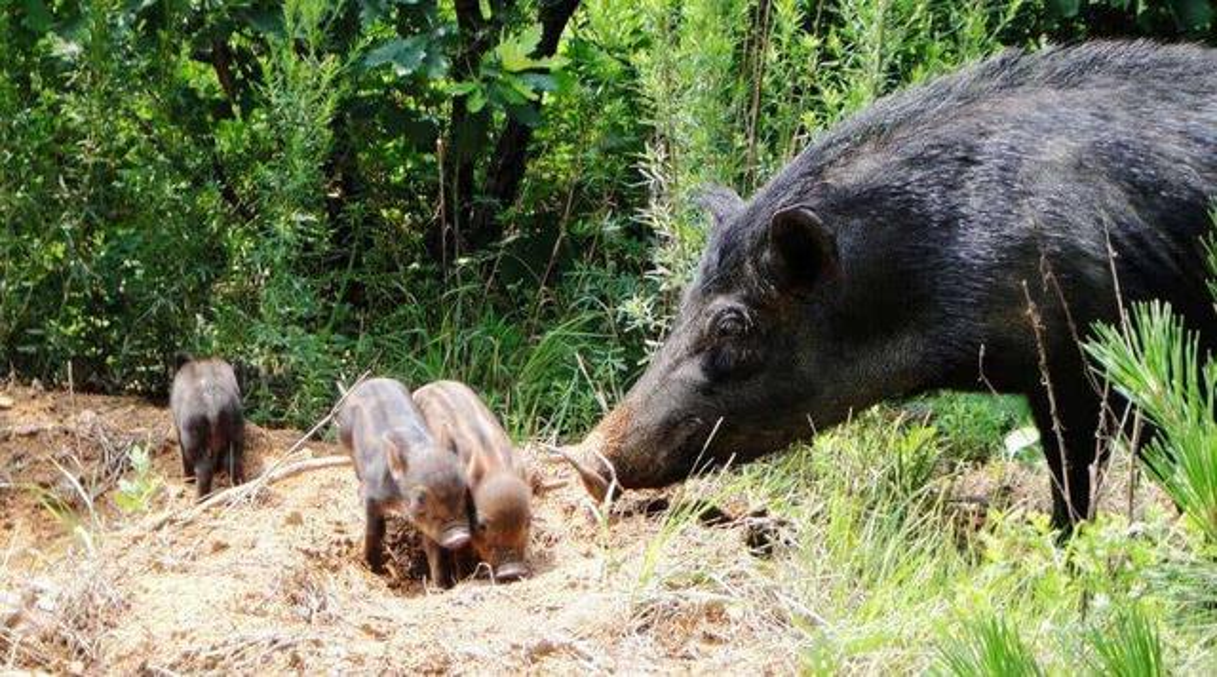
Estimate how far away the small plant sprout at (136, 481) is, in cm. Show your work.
Opposite edges: (148, 447), (123, 512)
Physical size ≈ 22.0 cm
Apparent size = √((148 - 123)² + (512 - 447)²) = 70 px
Focal length ≈ 1790 px
Depth = focal length · physical size / apparent size = 1790 · 22.0 / 70 = 562.6 cm
